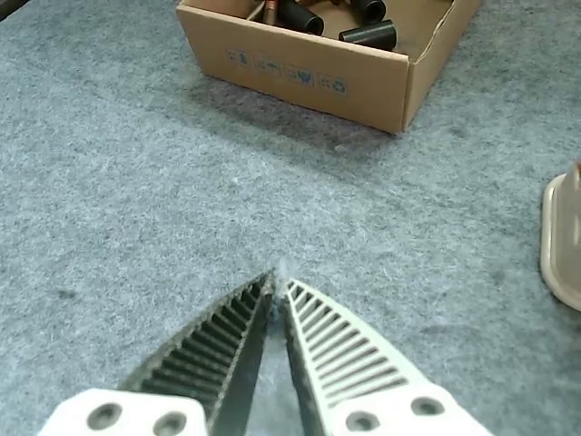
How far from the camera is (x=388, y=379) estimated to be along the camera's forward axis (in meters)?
0.087

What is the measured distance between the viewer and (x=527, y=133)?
8.86 inches

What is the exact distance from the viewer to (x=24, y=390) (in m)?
0.190

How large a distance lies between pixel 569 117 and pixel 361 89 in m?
0.116

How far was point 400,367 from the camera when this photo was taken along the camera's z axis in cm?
9.0

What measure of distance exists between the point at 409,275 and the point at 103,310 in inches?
5.95

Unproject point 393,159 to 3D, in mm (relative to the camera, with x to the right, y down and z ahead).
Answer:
(58, -33, 229)

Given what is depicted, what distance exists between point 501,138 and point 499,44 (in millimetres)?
81

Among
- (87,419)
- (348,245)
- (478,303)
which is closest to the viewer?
(87,419)

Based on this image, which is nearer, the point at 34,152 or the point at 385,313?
the point at 385,313

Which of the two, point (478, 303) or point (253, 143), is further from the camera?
point (253, 143)

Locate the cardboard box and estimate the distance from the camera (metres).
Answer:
(309, 64), 0.226 metres

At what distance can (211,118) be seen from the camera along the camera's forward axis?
0.269 meters

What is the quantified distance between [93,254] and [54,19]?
261 millimetres

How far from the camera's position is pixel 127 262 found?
219 millimetres

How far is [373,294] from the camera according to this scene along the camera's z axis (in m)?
0.190

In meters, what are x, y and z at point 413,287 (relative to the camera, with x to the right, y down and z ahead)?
(0.057, 0.032, 0.189)

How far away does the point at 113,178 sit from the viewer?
253mm
